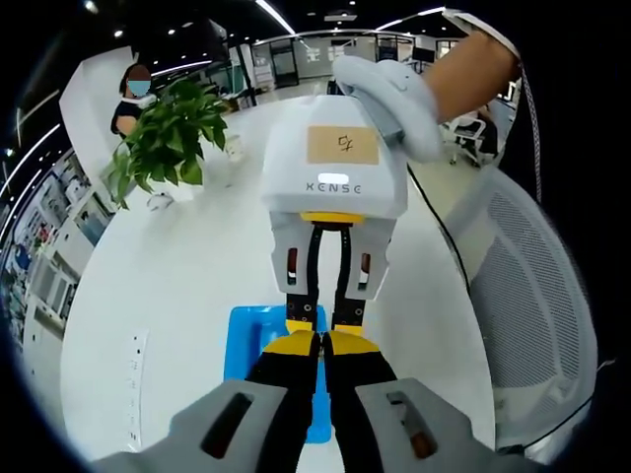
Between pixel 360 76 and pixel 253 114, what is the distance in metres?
1.342

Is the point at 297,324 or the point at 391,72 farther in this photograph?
the point at 297,324

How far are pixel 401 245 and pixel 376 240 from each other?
0.230 metres

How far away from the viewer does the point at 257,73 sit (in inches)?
161.38

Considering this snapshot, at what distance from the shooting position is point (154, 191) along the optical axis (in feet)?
1.601

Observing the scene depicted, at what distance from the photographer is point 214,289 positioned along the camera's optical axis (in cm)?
32.5

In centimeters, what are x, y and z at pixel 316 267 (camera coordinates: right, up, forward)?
(-0.2, -2.3, 15.3)

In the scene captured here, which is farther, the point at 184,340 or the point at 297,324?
the point at 184,340

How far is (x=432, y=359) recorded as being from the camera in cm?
21.1

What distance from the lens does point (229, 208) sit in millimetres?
469

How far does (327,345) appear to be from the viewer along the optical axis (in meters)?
0.103

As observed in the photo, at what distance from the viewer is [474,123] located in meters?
1.399

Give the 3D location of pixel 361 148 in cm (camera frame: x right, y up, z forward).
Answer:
(1.5, 3.2, 6.9)

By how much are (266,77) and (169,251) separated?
584.0 cm

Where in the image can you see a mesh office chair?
(532, 325)

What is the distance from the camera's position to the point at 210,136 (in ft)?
1.357

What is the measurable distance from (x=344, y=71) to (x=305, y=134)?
0.039 metres

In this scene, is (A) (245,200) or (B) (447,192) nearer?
(A) (245,200)
